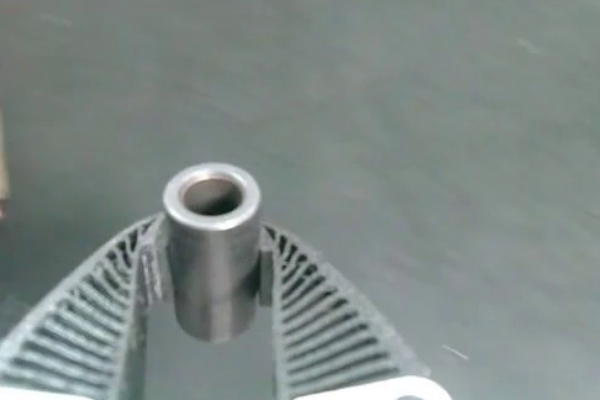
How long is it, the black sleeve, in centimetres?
It's 4.2 cm long.

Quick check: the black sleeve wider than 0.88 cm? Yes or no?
Yes.

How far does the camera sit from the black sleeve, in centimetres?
Somewhere near 11.4 cm.

